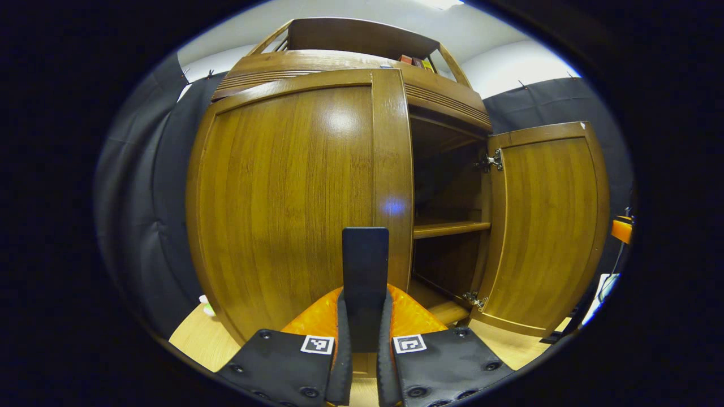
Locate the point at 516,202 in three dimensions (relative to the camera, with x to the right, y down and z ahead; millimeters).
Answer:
(309, -9, 263)

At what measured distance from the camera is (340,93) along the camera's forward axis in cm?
15.4

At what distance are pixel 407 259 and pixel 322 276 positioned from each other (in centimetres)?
8.0

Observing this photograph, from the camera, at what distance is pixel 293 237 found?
0.154 metres

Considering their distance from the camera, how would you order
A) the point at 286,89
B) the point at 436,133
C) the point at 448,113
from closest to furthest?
the point at 286,89 < the point at 448,113 < the point at 436,133

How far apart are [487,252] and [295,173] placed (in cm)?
42.1

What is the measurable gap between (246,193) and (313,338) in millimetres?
149

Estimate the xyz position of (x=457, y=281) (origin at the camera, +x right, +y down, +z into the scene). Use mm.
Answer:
(277, 247, 429)

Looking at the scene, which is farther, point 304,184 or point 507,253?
point 507,253

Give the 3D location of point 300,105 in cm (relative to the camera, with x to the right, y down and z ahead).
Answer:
(-6.3, -11.7, 15.1)

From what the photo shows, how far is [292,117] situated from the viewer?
0.497 ft

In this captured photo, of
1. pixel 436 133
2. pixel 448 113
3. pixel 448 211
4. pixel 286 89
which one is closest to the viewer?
pixel 286 89

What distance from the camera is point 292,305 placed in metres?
0.153

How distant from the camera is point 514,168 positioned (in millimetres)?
260

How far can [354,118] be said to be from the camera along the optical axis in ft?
0.512

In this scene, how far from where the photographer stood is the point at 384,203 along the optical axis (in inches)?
6.01

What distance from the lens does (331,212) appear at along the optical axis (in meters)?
0.156

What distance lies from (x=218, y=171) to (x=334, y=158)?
0.128 meters

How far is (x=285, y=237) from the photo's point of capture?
6.04 inches

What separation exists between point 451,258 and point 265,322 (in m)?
0.496

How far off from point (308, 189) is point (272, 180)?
0.122ft

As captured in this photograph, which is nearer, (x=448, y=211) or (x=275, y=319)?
(x=275, y=319)

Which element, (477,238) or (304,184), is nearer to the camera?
(304,184)
